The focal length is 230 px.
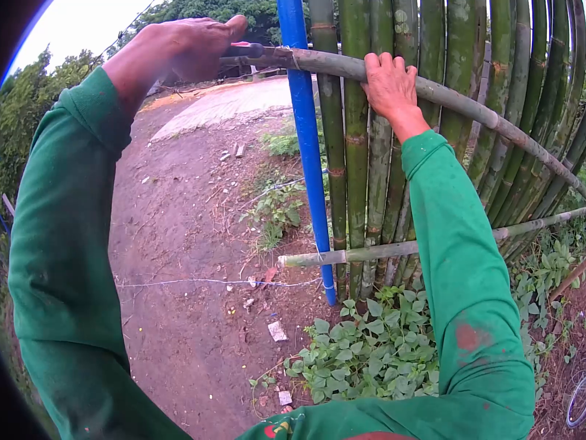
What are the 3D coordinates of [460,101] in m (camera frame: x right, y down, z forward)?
(0.313, -0.232, 0.298)

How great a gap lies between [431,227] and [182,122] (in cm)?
445.6

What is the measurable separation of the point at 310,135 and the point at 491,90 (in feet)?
1.51

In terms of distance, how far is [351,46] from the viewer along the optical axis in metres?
0.31

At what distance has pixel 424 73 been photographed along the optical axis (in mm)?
312

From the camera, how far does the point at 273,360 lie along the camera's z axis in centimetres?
115.0

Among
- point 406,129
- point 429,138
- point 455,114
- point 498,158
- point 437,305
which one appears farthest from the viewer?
point 498,158

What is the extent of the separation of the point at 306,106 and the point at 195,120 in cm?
393.3

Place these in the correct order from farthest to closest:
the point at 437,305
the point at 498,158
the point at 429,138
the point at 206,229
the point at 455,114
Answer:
the point at 206,229
the point at 498,158
the point at 455,114
the point at 429,138
the point at 437,305

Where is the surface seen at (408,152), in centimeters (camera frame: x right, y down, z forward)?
(15.6, -9.4, 27.1)

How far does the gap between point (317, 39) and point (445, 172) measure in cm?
31.5

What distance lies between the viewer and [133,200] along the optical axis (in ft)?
7.42

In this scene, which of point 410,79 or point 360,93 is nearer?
point 410,79

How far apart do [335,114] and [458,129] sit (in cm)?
30.0

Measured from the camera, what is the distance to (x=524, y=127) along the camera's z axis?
13.69 inches

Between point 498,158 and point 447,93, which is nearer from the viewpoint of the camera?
point 447,93

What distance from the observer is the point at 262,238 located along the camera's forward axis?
5.488 ft

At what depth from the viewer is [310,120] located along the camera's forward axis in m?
0.45

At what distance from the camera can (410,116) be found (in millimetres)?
274

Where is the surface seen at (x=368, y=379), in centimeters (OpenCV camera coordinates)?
(31.7, 71.9, 78.7)

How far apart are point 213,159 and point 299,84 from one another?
2385mm

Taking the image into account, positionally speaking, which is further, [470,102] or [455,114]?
[455,114]

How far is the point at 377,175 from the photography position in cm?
55.4
